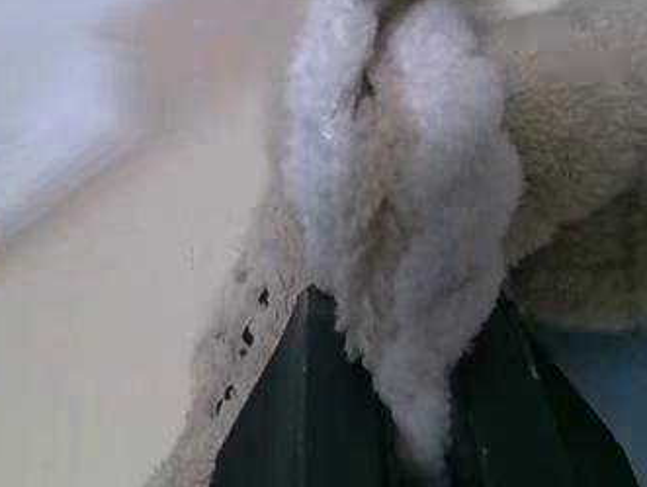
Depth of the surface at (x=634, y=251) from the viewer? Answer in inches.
3.3
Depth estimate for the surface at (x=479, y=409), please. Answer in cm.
6.4
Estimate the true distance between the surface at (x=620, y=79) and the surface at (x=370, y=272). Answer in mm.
34
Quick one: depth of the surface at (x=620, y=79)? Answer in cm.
7.8
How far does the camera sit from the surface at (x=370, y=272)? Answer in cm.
6.6
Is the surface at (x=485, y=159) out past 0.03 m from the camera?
yep
